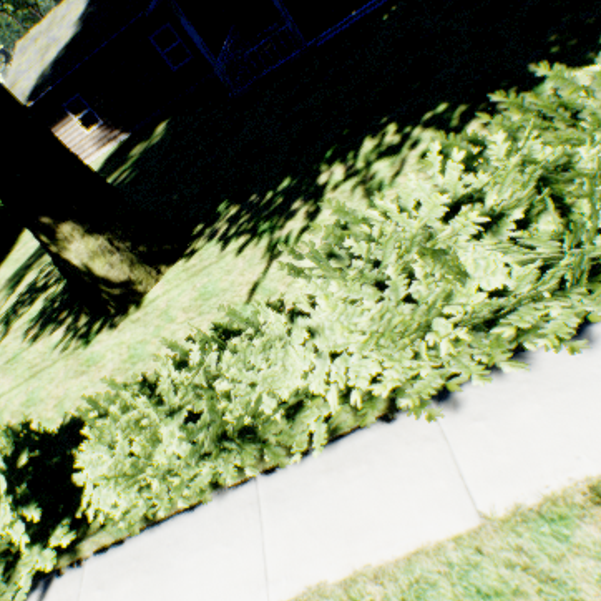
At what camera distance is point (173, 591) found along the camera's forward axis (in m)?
4.93

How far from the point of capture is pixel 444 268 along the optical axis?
4.72 m

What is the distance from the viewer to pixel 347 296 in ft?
15.5

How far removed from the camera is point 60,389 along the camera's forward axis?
29.6 ft

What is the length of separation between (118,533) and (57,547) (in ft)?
3.83

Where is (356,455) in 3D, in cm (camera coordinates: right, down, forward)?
(44, 133, 491)

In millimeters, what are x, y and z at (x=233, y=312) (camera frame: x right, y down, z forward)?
(-756, 114, 5686)

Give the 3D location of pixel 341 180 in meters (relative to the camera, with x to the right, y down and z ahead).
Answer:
(0.61, -1.99, 8.66)

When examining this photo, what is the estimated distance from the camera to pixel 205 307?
8.24 metres

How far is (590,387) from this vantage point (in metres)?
4.29

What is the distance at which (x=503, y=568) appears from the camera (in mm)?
3785

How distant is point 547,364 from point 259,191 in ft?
22.0

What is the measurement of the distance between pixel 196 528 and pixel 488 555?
2685 millimetres

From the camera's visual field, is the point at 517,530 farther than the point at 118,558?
No

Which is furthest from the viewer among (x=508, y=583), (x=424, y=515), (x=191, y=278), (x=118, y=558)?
(x=191, y=278)

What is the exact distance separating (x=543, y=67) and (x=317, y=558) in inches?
178

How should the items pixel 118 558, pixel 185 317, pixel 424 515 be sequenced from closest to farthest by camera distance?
pixel 424 515 → pixel 118 558 → pixel 185 317

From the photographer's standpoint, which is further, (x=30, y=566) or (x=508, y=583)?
(x=30, y=566)

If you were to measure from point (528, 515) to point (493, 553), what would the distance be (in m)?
0.34

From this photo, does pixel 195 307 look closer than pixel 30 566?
No

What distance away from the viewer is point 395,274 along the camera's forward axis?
4.66 m

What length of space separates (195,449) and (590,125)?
4.32m

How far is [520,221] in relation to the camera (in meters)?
4.75
